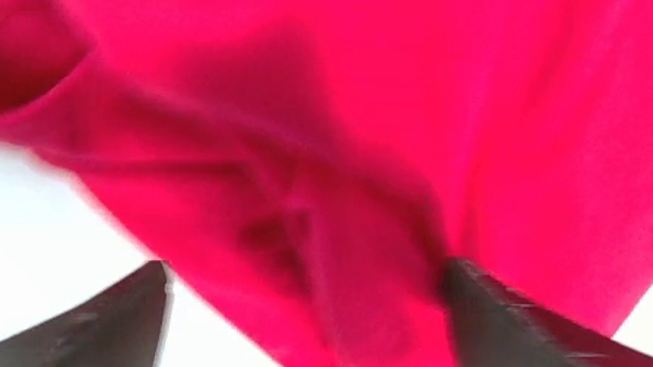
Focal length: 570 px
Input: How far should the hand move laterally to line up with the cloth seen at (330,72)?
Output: 0.7 cm to the right
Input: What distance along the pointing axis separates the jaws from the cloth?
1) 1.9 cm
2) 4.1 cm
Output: 1) 1.9 cm
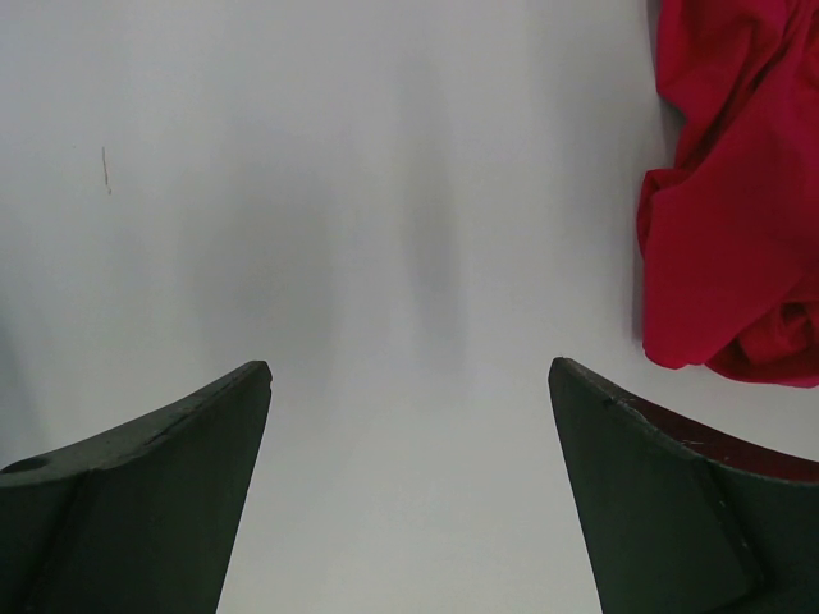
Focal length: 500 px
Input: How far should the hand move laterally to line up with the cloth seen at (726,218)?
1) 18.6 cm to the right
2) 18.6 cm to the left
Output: 1) 18.6 cm to the right
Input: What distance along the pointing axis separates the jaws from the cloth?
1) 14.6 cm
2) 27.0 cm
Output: 1) 14.6 cm
